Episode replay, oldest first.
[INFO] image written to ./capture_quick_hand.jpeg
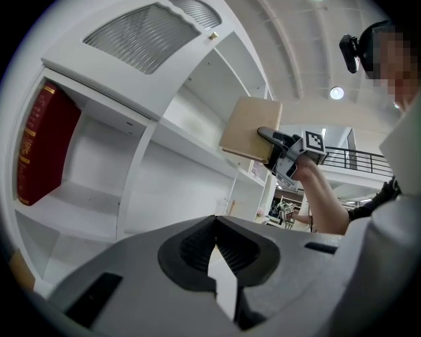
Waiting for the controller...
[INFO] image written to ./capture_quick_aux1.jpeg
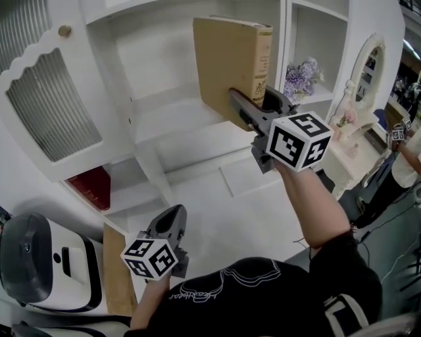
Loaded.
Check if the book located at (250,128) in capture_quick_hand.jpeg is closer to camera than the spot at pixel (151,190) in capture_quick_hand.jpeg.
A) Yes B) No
A)

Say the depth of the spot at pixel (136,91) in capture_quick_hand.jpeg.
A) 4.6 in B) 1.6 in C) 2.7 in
A)

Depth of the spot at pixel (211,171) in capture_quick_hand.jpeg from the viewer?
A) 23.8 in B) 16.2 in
A)

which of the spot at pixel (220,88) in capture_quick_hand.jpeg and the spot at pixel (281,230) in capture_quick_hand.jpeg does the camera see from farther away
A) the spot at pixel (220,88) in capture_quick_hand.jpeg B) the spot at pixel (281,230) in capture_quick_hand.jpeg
A)

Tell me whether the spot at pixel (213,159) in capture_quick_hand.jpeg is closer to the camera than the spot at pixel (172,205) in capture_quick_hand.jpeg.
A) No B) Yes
B)

